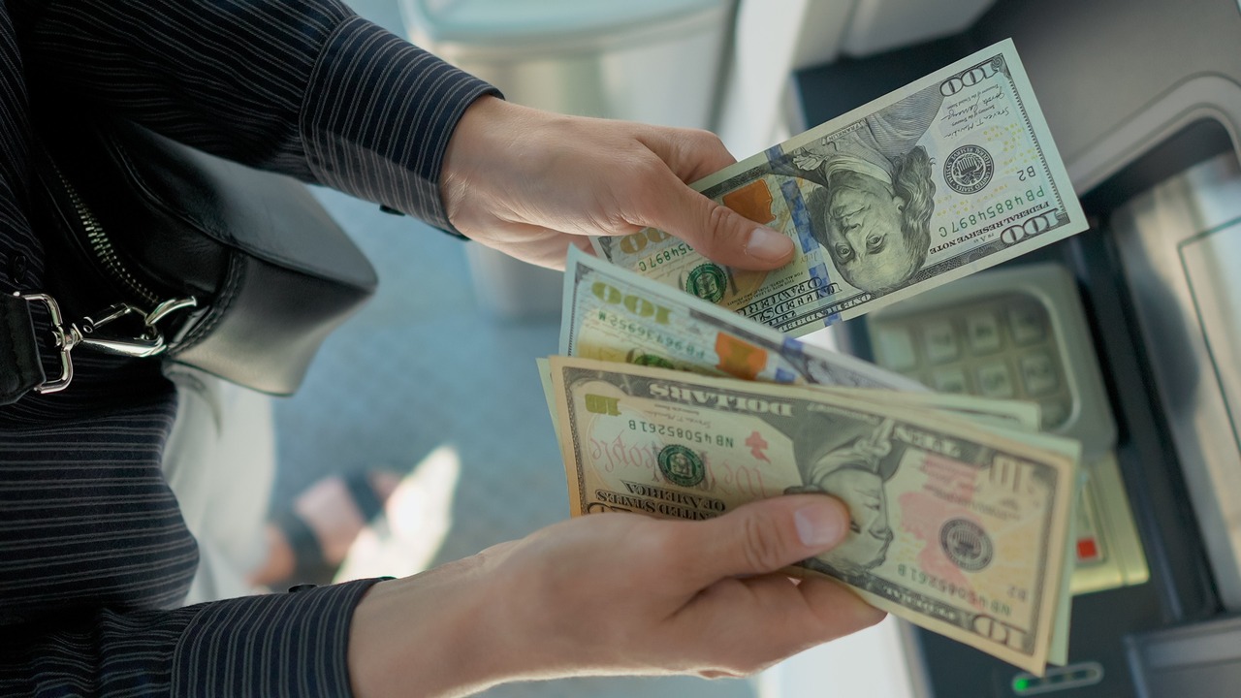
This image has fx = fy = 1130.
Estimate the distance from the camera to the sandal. 81.6 cm.
